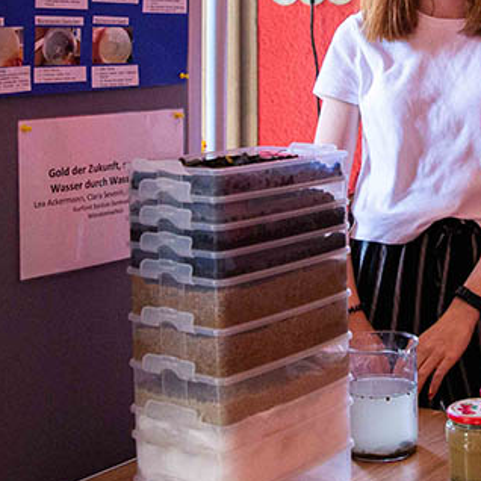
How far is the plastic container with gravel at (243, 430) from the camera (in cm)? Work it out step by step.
Opposite edges: (134, 435), (349, 404)
True size ≈ 22.4 cm
Size in the image = √((349 − 134)² + (435 − 404)²) = 217 px
Focal length ≈ 1110 px
Depth = focal length × true size ÷ size in the image = 1110 × 22.4 ÷ 217 = 114.6 cm
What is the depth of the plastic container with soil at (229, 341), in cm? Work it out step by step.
Opposite edges: (132, 347), (347, 331)
True size ≈ 22.3 cm
Size in the image = √((347 − 132)² + (347 − 331)²) = 216 px
Depth = focal length × true size ÷ size in the image = 1110 × 22.3 ÷ 216 = 114.6 cm
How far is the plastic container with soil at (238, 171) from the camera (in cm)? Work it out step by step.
Opposite edges: (131, 184), (346, 158)
True size ≈ 23.3 cm
Size in the image = √((346 − 131)² + (184 − 158)²) = 217 px
Depth = focal length × true size ÷ size in the image = 1110 × 23.3 ÷ 217 = 119.2 cm
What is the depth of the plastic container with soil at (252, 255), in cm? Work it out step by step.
Opposite edges: (131, 267), (346, 249)
True size ≈ 22.5 cm
Size in the image = √((346 − 131)² + (267 − 249)²) = 216 px
Depth = focal length × true size ÷ size in the image = 1110 × 22.5 ÷ 216 = 115.6 cm
